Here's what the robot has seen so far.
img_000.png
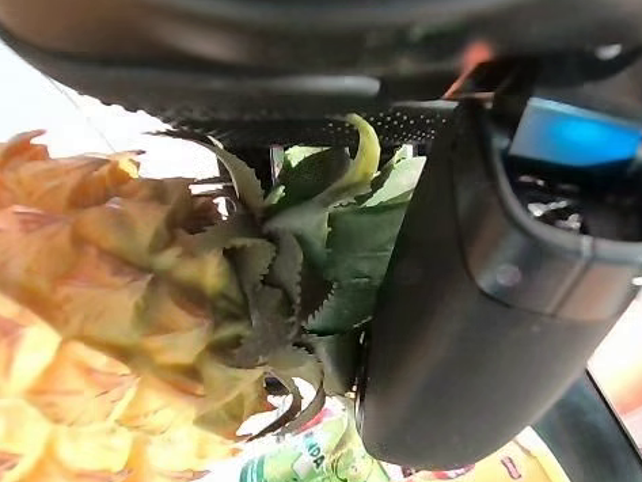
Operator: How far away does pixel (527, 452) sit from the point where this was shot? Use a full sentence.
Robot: From the viewpoint of this photo, pixel (527, 452) is 0.204 metres away.
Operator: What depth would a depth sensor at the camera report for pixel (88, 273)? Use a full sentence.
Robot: Measured from the camera, pixel (88, 273) is 0.080 metres away.
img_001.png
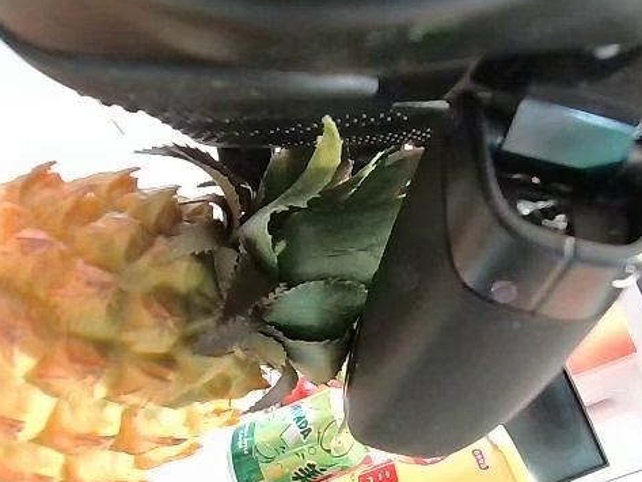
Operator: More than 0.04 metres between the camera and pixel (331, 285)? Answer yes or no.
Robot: Yes.
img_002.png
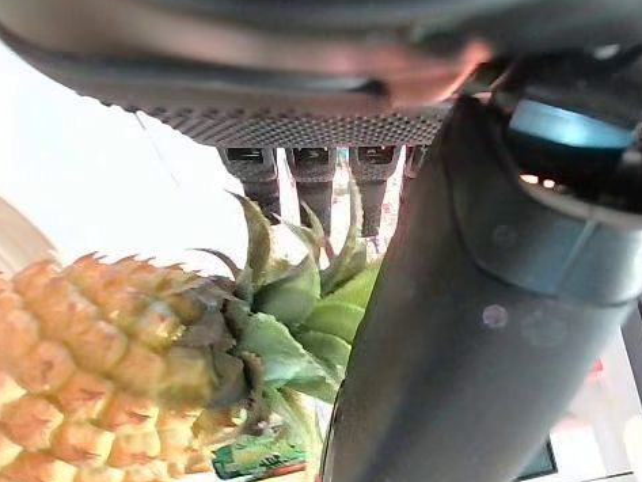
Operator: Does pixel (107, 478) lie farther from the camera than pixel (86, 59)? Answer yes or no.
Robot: Yes.
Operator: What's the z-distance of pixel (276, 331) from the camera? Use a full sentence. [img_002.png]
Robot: The photo places pixel (276, 331) at a depth of 0.124 metres.
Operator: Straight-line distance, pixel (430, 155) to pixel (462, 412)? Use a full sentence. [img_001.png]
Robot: The straight-line distance between pixel (430, 155) and pixel (462, 412) is 0.045 metres.
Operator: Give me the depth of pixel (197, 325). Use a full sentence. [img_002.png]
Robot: Along the camera's viewing axis, pixel (197, 325) is 0.122 metres out.
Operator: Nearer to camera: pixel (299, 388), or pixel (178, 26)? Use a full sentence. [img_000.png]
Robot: Between pixel (178, 26) and pixel (299, 388), the nearer to the camera turns out to be pixel (178, 26).
